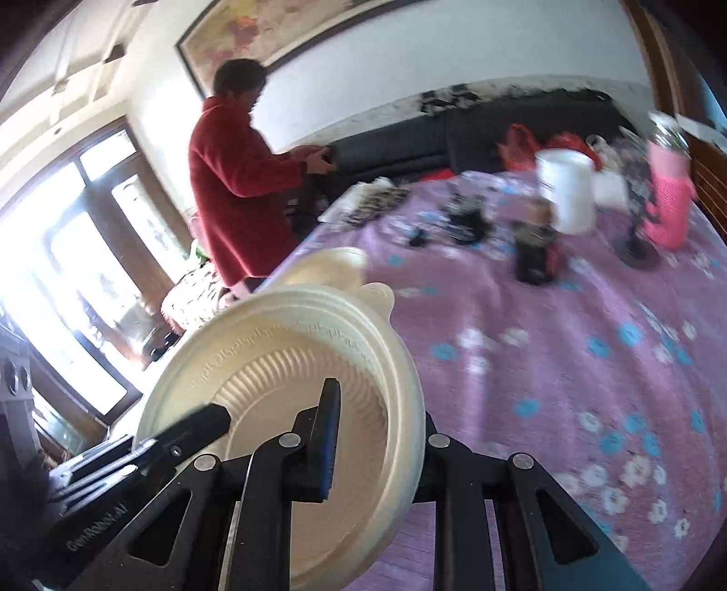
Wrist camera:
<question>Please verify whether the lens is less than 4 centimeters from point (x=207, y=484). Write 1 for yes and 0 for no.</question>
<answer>0</answer>
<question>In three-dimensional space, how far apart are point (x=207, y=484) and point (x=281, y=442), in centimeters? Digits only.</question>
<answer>2.7</answer>
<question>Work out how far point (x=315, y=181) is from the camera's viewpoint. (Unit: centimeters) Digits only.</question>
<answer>161.1</answer>
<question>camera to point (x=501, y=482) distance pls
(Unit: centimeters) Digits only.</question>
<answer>6.1</answer>
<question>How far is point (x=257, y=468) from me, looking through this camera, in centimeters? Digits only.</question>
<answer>6.4</answer>
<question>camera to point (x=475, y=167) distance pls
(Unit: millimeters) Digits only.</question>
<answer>1125</answer>
